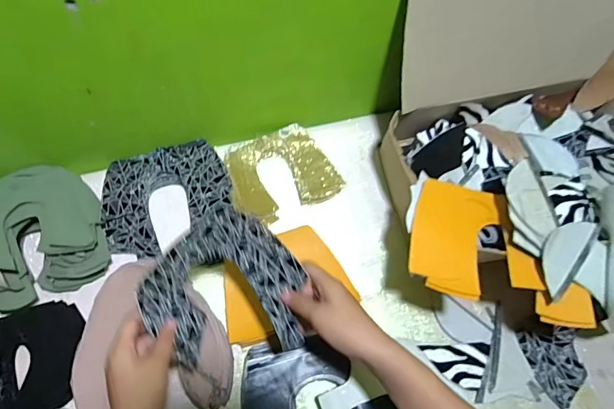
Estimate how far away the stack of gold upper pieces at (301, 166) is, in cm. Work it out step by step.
Opposite edges: (234, 200), (329, 160)
True size ≈ 15.6 cm
Size in pixels = √((329 - 234)² + (200 - 160)²) = 103 px
Focal length ≈ 420 px
Depth = focal length × true size / size in pixels = 420 × 15.6 / 103 = 63.6 cm
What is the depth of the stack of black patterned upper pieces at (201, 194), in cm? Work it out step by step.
Opposite edges: (102, 219), (230, 181)
True size ≈ 19.6 cm
Size in pixels = √((230 - 102)² + (219 - 181)²) = 134 px
Depth = focal length × true size / size in pixels = 420 × 19.6 / 134 = 61.4 cm
